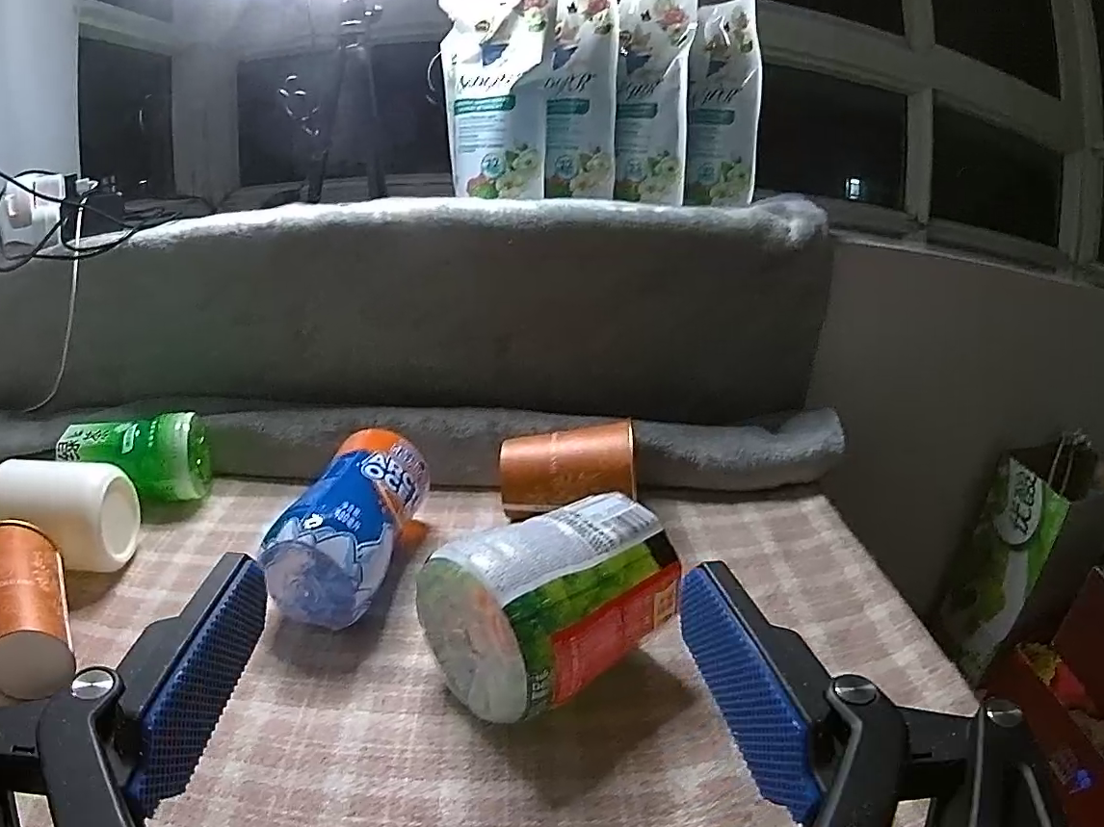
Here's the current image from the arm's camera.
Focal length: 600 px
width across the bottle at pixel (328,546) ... 6 centimetres.
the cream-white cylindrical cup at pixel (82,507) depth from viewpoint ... 30 centimetres.
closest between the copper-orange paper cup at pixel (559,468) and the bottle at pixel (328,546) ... The bottle.
